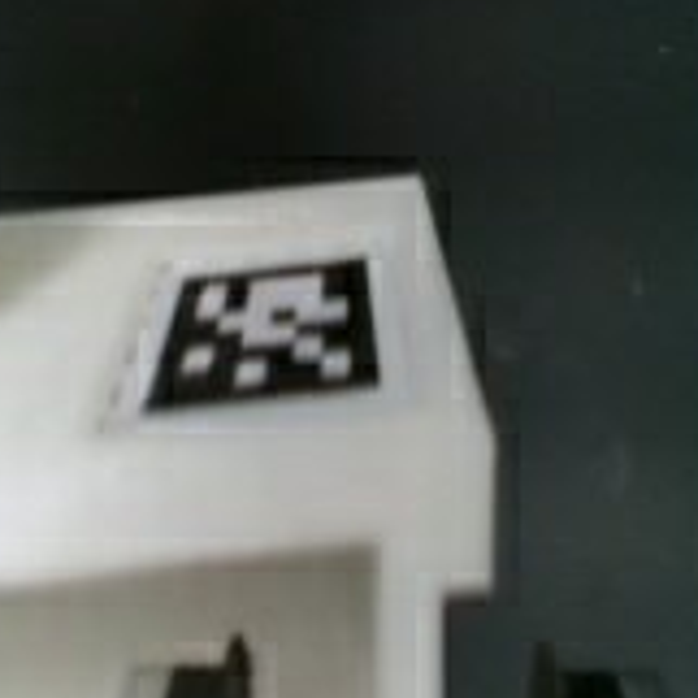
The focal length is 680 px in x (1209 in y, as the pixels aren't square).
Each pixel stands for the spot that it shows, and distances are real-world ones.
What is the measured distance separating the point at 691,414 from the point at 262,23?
0.11 metres

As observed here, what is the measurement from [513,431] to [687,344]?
40 millimetres

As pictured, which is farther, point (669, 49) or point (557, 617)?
point (557, 617)

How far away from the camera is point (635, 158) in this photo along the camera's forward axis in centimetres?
14.2

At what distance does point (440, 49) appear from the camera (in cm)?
13.4

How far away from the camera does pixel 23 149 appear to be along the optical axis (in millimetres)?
137

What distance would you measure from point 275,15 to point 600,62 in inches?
2.54

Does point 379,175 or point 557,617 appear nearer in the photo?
point 379,175

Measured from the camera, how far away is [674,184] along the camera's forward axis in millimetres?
144

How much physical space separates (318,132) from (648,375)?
81 millimetres

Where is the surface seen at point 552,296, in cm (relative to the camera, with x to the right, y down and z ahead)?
(4.4, -0.6, 14.9)

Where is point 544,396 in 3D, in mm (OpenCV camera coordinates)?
(44, 6, 155)

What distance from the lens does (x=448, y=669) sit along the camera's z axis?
17.4 centimetres

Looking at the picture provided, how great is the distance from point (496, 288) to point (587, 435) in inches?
1.23

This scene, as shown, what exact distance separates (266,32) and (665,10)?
0.08 m

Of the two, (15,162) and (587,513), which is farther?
(587,513)

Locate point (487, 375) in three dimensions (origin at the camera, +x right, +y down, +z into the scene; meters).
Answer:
(0.031, 0.003, 0.153)

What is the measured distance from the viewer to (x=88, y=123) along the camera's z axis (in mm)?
136

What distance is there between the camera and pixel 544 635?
17.2 cm

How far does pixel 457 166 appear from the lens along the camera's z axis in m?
0.14

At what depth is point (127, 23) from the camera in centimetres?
13.1
